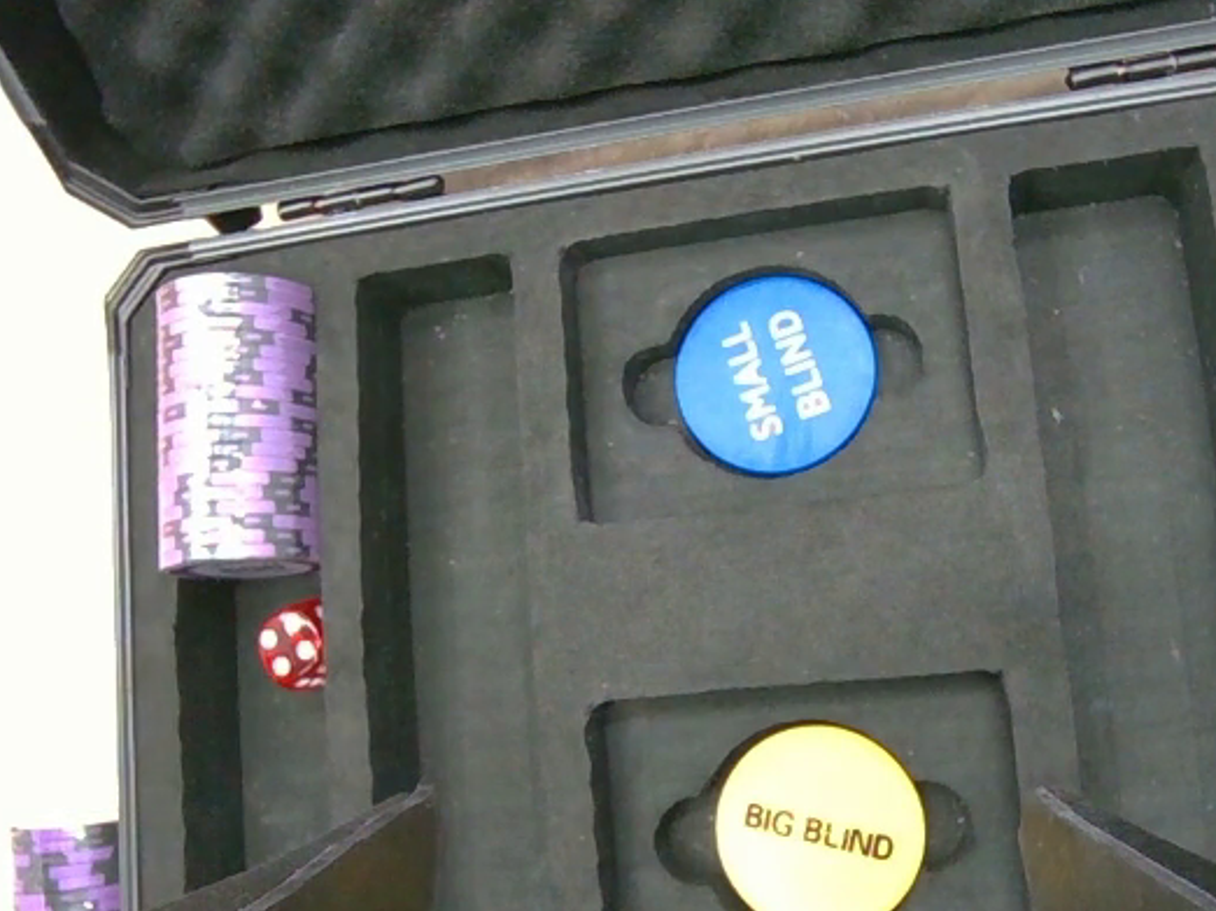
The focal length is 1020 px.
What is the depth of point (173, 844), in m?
0.24
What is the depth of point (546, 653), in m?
0.23
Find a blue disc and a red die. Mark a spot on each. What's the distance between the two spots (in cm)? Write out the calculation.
Blue disc: at (774, 373), depth ≈ 24.3 cm
Red die: at (292, 646), depth ≈ 24.3 cm
Gap across the image ≈ 13.4 cm
Depth gap = 24.3 - 24.3 = 0.0 cm
Distance = √(gap across the image² + depth gap²) = √(13.4² + 0.0²) = 13.4 cm
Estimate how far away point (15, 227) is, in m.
0.33
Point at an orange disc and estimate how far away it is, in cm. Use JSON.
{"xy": [818, 830], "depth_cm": 23.2}
